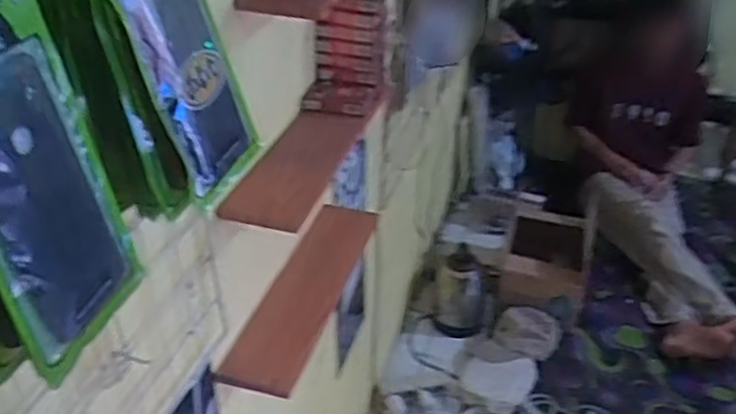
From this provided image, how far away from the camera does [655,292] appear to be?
2230 millimetres

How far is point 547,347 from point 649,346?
0.311 meters

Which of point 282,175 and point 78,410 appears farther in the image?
point 282,175

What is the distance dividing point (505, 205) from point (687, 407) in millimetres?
831

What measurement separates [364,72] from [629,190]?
168.2 centimetres

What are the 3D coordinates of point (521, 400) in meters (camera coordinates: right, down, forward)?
(0.383, 0.483, 1.887)

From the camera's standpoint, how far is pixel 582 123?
2.782m

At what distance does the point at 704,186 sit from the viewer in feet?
8.687

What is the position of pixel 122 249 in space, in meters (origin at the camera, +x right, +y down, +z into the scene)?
(-0.160, 0.028, 0.479)

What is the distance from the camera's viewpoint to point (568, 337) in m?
2.059

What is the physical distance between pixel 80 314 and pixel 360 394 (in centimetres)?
144.7

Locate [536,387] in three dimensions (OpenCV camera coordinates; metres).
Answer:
(0.430, 0.460, 1.930)

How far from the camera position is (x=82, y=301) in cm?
43.7

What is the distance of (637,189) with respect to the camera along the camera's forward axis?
8.188ft

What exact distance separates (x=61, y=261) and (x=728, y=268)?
2.439 metres

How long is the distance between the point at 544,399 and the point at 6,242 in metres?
1.710

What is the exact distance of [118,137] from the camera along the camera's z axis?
0.536m

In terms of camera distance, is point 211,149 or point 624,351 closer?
point 211,149

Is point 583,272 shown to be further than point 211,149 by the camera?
Yes

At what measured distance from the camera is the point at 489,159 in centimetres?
267.9

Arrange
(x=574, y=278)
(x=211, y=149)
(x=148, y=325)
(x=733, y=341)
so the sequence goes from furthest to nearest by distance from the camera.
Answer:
(x=574, y=278)
(x=733, y=341)
(x=148, y=325)
(x=211, y=149)

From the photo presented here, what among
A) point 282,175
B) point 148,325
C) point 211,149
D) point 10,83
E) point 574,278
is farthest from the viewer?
point 574,278

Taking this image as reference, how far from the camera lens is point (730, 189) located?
8.814 feet
